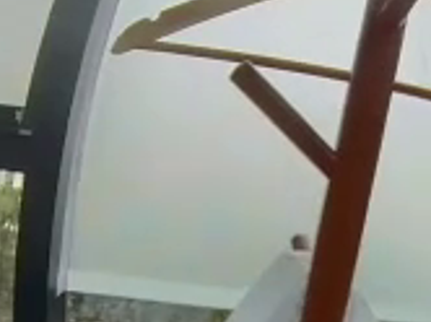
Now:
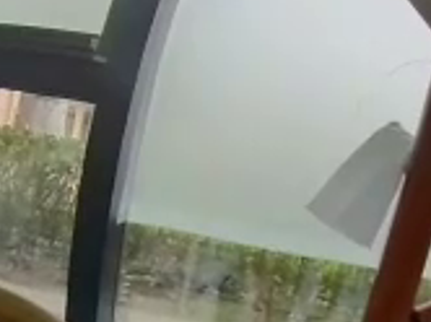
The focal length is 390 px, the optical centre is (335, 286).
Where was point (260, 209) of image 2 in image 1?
[199, 268]
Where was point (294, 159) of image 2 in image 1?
[228, 217]
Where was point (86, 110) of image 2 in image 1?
[17, 178]
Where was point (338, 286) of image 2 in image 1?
out of view
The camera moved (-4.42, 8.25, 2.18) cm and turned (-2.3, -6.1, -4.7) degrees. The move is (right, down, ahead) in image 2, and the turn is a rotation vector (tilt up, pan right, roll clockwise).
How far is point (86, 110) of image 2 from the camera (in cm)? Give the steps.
In image 1: (17, 178)
Lens distortion: too large to triangulate
Estimated depth ≈ 77.5 cm
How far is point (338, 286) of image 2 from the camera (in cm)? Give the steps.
In image 1: out of view, so can't triangulate
Estimated depth ≈ 102.2 cm
